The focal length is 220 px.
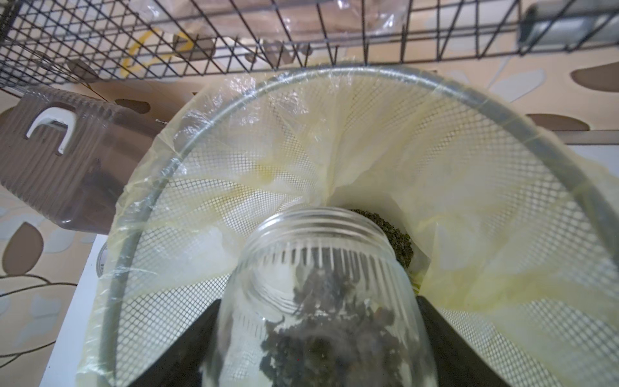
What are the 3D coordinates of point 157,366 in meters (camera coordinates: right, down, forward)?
(-0.046, 0.048, 0.062)

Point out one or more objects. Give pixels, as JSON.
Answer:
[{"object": "open clear jar", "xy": [322, 285]}]

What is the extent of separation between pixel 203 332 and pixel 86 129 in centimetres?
42.6

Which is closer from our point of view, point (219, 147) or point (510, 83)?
point (219, 147)

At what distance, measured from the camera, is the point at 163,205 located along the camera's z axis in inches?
6.49

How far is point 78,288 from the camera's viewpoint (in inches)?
20.75

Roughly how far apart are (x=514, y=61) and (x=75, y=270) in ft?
3.378

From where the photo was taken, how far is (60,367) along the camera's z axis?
18.92 inches

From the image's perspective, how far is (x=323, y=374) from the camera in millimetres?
63

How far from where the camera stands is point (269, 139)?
179 millimetres

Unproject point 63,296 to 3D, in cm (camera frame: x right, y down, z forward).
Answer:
(-66.9, 26.5, 57.7)

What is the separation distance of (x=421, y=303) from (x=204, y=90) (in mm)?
176

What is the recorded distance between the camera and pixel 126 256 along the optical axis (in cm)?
15.2

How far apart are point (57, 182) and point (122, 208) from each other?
0.963ft

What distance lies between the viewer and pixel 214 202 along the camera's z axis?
192mm

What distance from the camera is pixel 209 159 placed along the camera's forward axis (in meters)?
0.175

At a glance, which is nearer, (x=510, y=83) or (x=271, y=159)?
(x=271, y=159)
